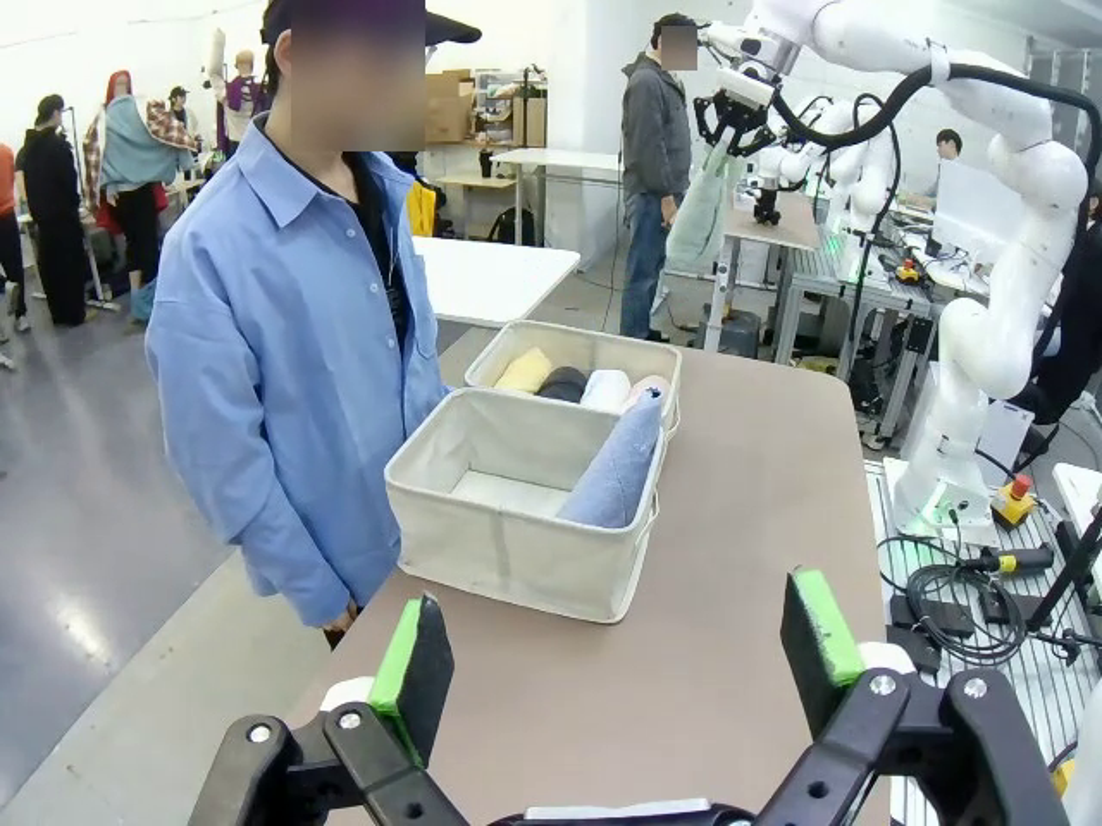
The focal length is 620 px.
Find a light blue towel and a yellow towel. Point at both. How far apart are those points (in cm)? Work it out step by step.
Light blue towel: at (606, 498), depth ≈ 68.5 cm
Yellow towel: at (529, 370), depth ≈ 98.3 cm
Offset across the image ≈ 19.0 cm
Depth offset = 98.3 − 68.5 = 29.8 cm
Distance = √(offset across the image² + depth offset²) = √(19.0² + 29.8²) = 35.3 cm
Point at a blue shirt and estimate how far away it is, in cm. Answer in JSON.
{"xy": [293, 394], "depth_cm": 68.8}
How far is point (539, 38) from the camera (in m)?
3.810
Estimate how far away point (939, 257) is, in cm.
233.1
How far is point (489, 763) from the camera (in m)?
0.521
